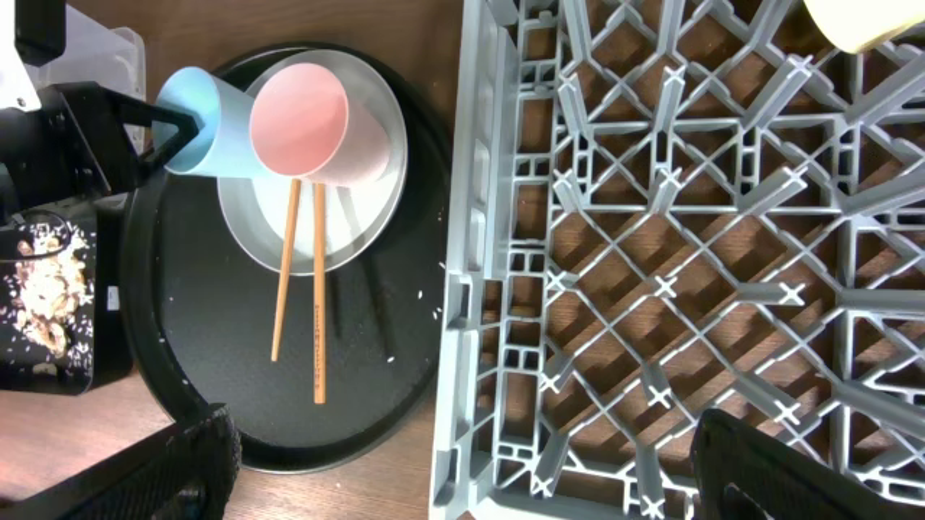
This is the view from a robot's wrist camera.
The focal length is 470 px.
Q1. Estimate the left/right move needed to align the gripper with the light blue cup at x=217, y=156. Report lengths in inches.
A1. 6.9 in left.

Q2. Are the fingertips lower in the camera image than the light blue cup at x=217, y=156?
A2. Yes.

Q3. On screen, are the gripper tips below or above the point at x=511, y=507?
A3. Above.

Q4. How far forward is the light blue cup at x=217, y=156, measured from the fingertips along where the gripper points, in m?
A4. 0.263 m.

